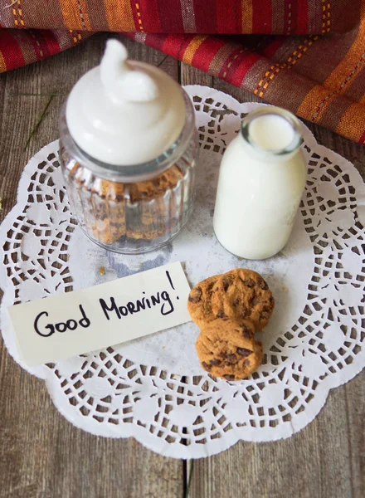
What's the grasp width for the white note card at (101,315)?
0.047 m
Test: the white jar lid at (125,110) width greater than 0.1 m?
no
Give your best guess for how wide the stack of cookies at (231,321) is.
0.055 m
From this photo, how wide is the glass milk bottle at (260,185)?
0.060 m
